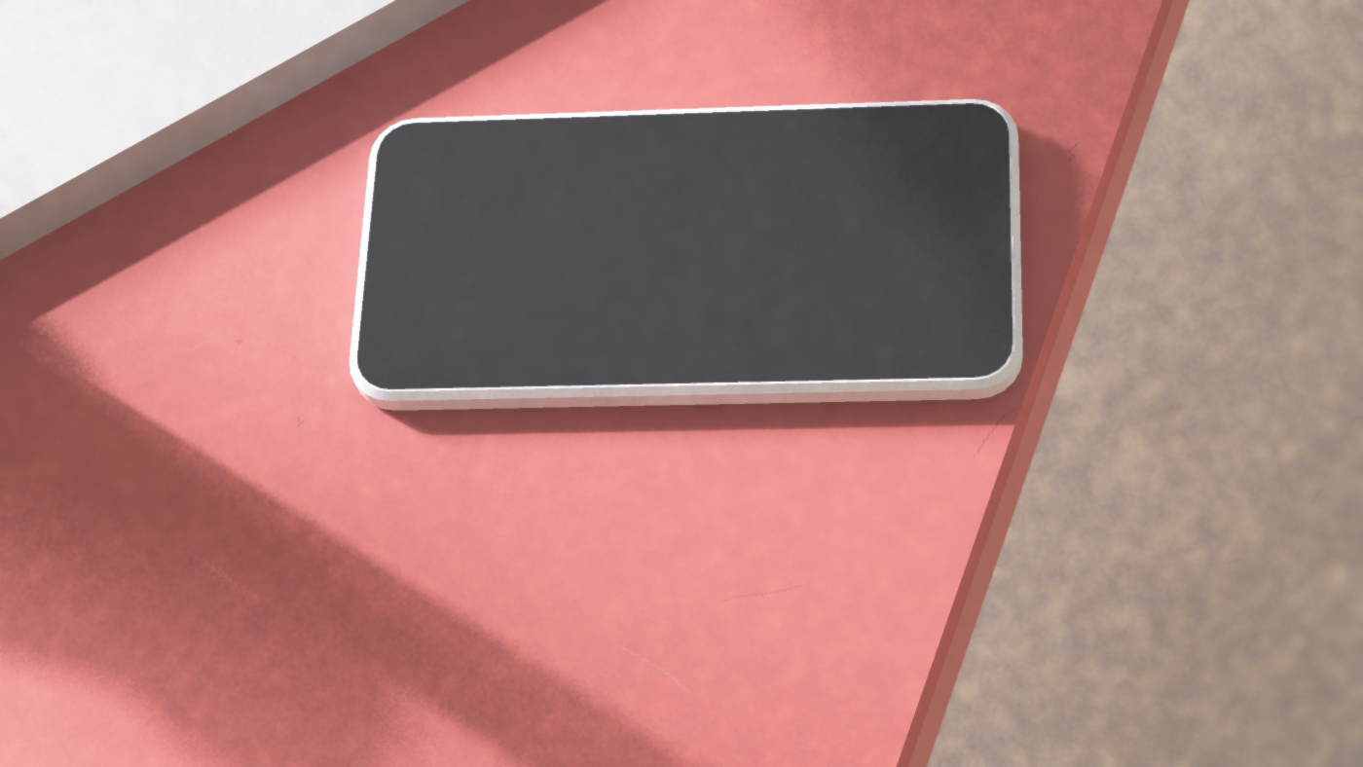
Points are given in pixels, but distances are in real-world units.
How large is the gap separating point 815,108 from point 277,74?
0.122m

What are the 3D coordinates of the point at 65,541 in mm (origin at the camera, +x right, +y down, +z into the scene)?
(-131, 34, 549)

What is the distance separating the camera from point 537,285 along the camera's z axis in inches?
21.66

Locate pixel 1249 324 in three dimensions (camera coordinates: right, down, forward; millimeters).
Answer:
(315, -33, 1425)

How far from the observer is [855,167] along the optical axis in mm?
552

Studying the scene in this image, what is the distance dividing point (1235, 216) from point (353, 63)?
94.8 cm

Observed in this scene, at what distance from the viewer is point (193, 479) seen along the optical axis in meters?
0.551

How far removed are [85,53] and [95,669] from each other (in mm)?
143

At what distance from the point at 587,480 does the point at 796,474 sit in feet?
0.144

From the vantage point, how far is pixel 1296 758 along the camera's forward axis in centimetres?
132.1

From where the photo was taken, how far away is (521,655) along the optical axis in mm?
525

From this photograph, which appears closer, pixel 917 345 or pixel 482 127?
pixel 917 345

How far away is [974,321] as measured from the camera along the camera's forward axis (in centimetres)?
53.3

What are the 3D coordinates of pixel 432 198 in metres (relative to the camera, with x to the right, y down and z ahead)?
(-0.054, -0.041, 0.563)

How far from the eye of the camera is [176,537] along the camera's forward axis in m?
0.546

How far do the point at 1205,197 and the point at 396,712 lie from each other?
1.018 metres

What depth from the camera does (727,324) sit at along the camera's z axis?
54.0 cm

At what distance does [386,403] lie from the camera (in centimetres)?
54.7

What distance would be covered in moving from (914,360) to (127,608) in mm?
173
